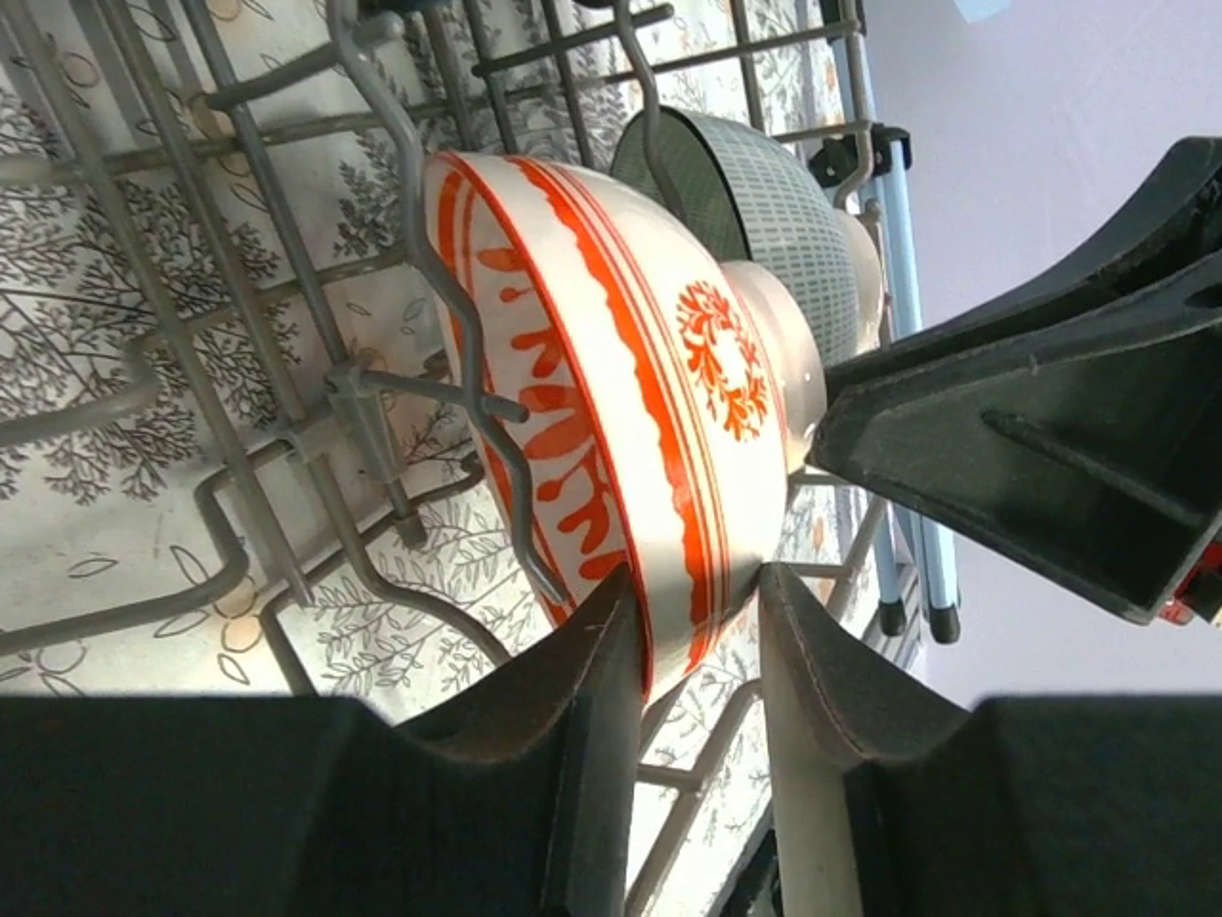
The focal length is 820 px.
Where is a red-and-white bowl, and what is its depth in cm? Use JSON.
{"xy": [650, 348], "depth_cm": 12.3}
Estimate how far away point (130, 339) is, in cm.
14.8
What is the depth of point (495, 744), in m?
0.068
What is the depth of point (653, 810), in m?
0.327
